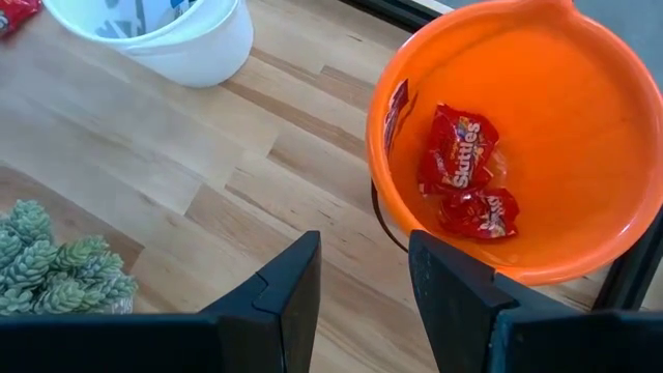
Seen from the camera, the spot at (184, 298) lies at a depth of 0.321 m.
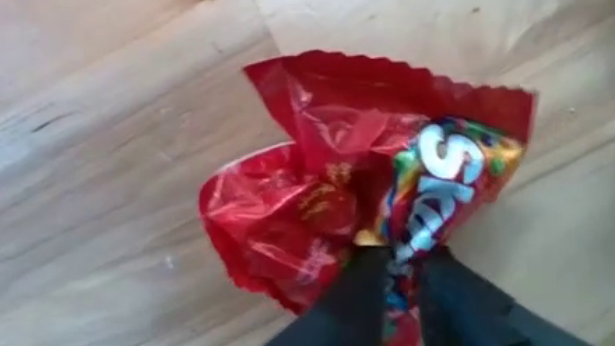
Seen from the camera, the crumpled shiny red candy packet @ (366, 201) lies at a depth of 0.095 m.
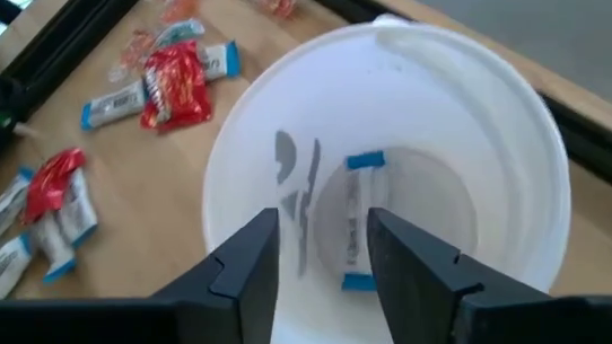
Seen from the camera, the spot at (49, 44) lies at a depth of 0.435 m.
